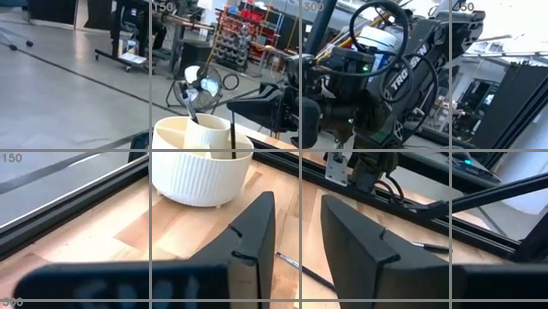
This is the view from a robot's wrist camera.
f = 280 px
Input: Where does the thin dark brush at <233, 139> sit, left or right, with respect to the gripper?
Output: Left, I think.
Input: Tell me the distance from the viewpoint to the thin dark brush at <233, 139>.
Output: Estimated at 42.4cm.
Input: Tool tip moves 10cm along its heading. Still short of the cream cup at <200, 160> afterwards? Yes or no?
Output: yes
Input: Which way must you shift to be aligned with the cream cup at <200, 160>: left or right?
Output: The cream cup at <200, 160>? left.
